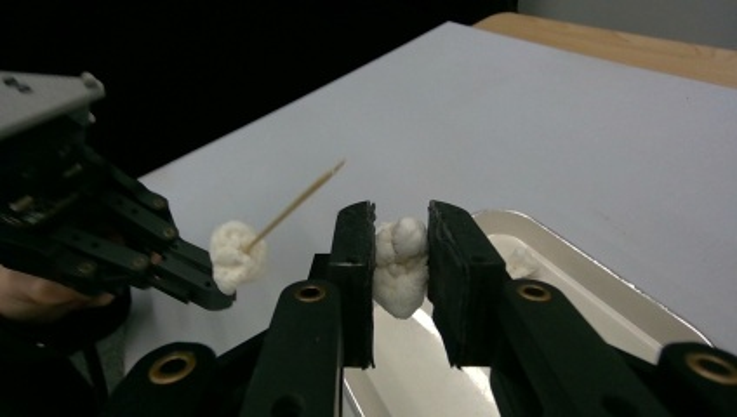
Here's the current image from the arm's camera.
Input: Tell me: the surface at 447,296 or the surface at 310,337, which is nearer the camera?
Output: the surface at 310,337
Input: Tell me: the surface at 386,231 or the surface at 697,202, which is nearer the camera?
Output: the surface at 386,231
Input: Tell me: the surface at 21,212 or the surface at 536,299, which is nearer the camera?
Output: the surface at 536,299
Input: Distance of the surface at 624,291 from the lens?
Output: 19.2 cm
